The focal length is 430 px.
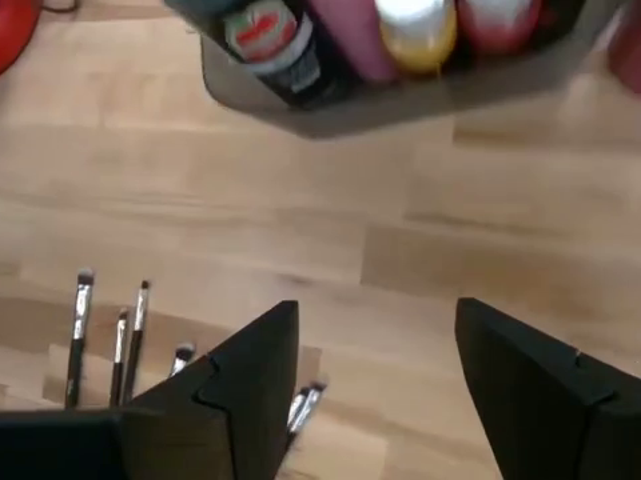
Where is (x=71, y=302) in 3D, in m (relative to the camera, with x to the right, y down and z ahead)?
(-0.200, 0.050, 0.356)

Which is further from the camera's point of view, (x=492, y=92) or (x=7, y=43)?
(x=7, y=43)

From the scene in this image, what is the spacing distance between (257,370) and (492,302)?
0.661 feet

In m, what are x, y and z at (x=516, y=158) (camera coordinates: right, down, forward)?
(0.112, -0.047, 0.240)

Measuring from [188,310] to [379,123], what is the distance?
0.609 ft

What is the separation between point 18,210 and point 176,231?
16.9 cm

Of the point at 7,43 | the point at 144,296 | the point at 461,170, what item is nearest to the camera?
the point at 461,170

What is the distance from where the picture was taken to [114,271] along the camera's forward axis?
1.120 feet

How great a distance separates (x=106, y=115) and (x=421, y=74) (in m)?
0.269

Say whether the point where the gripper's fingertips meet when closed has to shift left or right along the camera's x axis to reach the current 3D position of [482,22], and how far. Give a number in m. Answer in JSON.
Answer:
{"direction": "right", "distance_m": 0.049}

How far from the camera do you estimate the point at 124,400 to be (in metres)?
0.328

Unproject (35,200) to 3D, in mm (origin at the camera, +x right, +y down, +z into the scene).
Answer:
(-242, -33, 377)

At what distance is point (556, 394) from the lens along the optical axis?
6.3 cm

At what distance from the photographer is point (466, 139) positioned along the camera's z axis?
0.822ft

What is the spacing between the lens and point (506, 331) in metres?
0.082

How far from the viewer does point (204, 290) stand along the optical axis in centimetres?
31.0

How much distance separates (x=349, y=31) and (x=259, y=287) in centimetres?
16.8

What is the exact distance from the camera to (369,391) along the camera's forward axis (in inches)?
10.34

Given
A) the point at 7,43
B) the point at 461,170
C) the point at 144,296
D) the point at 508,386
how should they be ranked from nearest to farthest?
the point at 508,386
the point at 461,170
the point at 144,296
the point at 7,43

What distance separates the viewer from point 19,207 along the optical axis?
38.3 cm

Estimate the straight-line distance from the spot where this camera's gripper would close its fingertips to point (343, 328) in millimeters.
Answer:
167

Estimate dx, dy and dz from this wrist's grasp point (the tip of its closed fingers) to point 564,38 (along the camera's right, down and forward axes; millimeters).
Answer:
(86, -104, 67)

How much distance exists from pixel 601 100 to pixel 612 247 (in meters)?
0.080

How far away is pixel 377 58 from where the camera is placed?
8.62 inches

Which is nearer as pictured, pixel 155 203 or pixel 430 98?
pixel 430 98

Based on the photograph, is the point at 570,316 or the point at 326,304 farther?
the point at 326,304

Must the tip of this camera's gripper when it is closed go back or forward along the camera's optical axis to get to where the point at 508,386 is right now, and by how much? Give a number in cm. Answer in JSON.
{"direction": "back", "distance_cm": 3.1}
